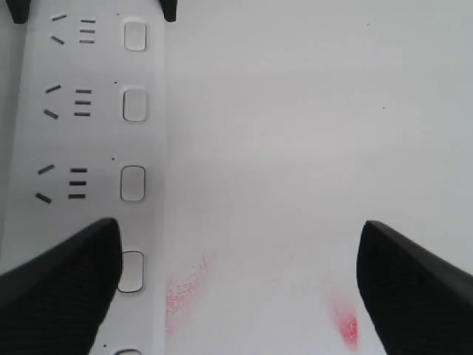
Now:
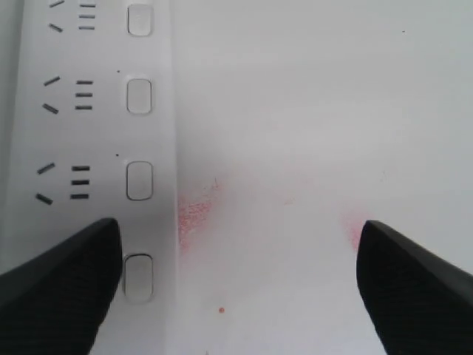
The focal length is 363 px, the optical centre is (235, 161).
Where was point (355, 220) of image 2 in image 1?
[337, 298]
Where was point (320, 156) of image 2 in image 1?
[305, 233]
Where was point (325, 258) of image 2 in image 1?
[308, 338]
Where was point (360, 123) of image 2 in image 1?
[343, 199]
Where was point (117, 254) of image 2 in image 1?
on the gripper
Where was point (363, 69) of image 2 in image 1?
[347, 146]
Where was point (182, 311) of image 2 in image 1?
out of view
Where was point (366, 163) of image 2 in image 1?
[348, 240]
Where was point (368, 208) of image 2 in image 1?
[349, 286]
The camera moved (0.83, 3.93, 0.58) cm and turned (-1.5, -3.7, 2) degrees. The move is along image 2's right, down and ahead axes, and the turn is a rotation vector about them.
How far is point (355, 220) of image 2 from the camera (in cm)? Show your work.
Match in image 1: (337, 298)
Lens distortion: small
Without the rotation = (337, 298) rotated by (1.5, 3.7, -2) degrees = (366, 286)
Parallax in y = 286 − 220 = 66 px
Pixels from centre = 286 − 161 = 125 px
Depth = (focal length × move down − pixels from centre × move ahead) ÷ parallax = (363 × 3.93 − 125 × 0.58) ÷ 66 = (1426.59 − 72.5) ÷ 66 = 1354.09 ÷ 66 = 20.5 cm
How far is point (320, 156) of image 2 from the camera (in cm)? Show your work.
Match in image 1: (305, 233)
Lens distortion: small
Without the rotation = (305, 233) rotated by (1.5, 3.7, -2) degrees = (332, 221)
Parallax in y = 221 − 156 = 65 px
Pixels from centre = 221 − 161 = 60 px
Depth = (focal length × move down − pixels from centre × move ahead) ÷ parallax = (363 × 3.93 − 60 × 0.58) ÷ 65 = (1426.59 − 34.8) ÷ 65 = 1391.79 ÷ 65 = 21.4 cm
